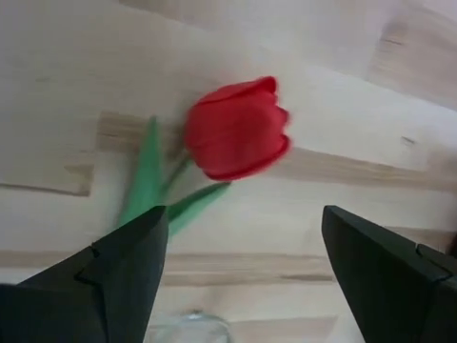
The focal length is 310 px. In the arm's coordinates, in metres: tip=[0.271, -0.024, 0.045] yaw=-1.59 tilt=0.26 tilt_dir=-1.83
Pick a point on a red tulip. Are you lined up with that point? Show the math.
Red tulip: at (238, 129)
Going straight down, the gripper lands at: (230, 184)
Offset right in the picture ≈ 0.003 m
Offset up in the picture ≈ 0.025 m
Picture right, in the arm's axes = (cos(yaw), sin(yaw)) = (cos(-1.59), sin(-1.59)) = (-0.019, -1.000)
Picture up, in the arm's axes = (-sin(yaw), cos(yaw)) = (1.000, -0.019)
Move = offset right · picture right + offset up · picture up = 0.003 · (-0.019, -1.000) + 0.025 · (1.000, -0.019) = (0.025, -0.003) m
Target = tip + move = (0.271, -0.024) + (0.025, -0.003) = (0.296, -0.027) m
Length of the move = √(0.025² + (-0.003)²) = 0.025 m
Lined up (within 0.02 m)? 0.025 ≥ 0.02, so no
